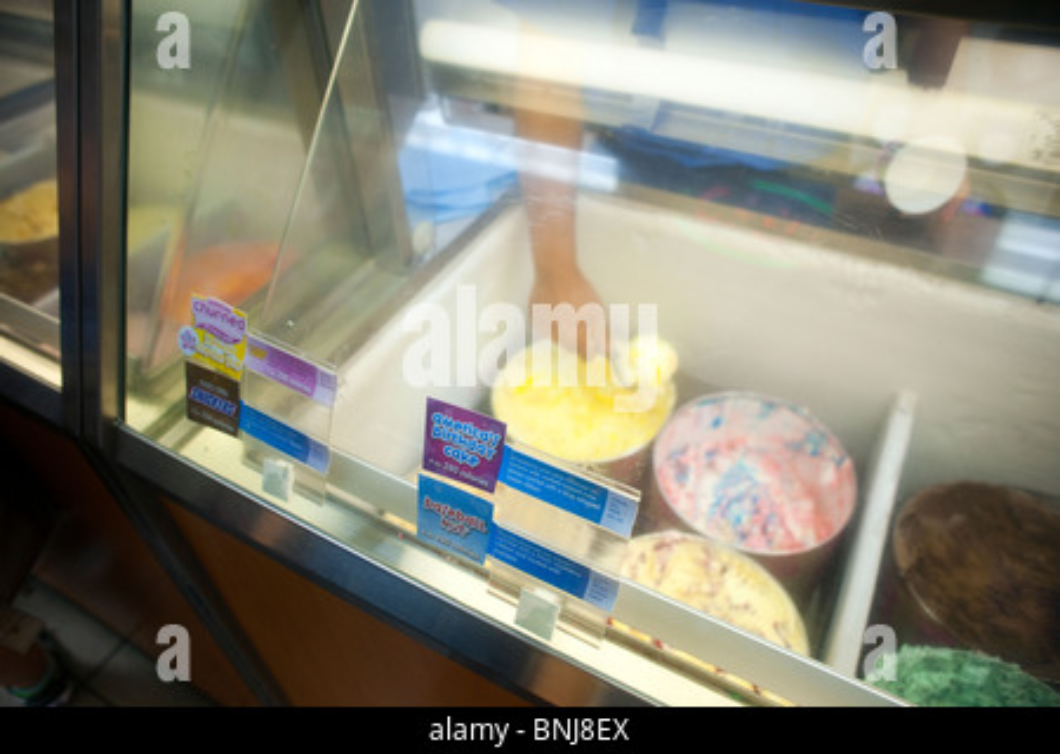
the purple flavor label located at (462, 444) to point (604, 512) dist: 0.131 metres
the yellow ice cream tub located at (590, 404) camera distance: 0.949 metres
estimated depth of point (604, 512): 0.586 metres
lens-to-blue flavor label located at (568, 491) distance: 0.597 metres
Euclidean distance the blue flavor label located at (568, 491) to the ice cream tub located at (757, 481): 0.462 metres
